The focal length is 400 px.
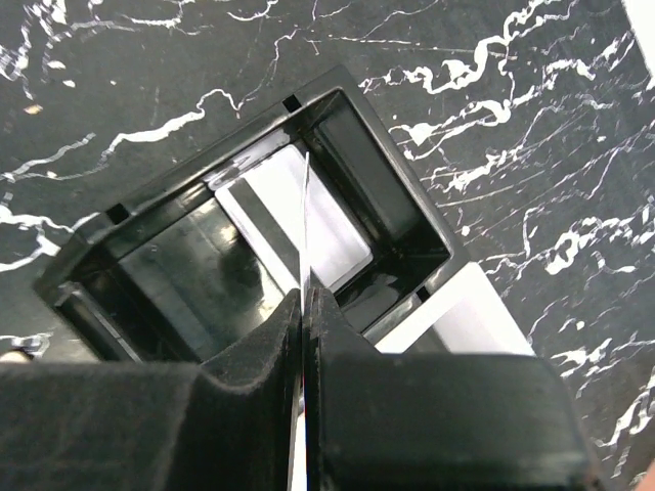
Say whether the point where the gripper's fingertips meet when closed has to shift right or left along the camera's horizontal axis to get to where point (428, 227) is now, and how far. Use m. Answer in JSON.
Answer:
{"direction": "right", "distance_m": 0.060}

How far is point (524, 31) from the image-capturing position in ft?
1.072

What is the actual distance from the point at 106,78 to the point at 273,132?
0.122 m

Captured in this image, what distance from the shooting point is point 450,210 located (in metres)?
0.299

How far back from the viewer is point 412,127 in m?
0.292

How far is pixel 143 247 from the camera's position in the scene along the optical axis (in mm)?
232

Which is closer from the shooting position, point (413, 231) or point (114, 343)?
point (114, 343)

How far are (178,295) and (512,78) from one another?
0.300m

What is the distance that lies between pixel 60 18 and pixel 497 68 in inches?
11.85

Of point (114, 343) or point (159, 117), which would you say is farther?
point (159, 117)

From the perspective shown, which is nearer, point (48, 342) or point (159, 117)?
point (48, 342)

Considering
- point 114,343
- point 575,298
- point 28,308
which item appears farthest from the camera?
point 575,298

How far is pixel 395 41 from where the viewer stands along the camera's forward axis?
11.44 inches

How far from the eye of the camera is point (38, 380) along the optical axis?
1.26 inches

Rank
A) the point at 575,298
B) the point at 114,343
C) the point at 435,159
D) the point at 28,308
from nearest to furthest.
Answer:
1. the point at 114,343
2. the point at 28,308
3. the point at 435,159
4. the point at 575,298

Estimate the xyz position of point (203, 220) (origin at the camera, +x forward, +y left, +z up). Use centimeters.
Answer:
(24.4, 7.6, 1.8)

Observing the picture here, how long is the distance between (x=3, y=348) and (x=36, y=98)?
137 mm

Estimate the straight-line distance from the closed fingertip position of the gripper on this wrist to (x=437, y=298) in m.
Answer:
0.083

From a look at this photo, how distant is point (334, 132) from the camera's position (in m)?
0.222

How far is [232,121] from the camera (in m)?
0.254

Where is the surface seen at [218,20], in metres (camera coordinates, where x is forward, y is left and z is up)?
(0.253, 0.070, 0.145)

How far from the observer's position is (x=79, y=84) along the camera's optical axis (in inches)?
8.98

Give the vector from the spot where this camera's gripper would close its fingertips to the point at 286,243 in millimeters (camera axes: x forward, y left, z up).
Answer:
(99, 18, 20)

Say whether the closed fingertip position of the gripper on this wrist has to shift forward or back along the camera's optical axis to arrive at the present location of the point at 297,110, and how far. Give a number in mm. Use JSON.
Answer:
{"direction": "forward", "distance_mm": 34}

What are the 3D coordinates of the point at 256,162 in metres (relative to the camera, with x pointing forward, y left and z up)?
(0.243, 0.043, 0.053)

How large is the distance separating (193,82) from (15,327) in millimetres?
172

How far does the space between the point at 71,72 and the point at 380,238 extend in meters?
0.207
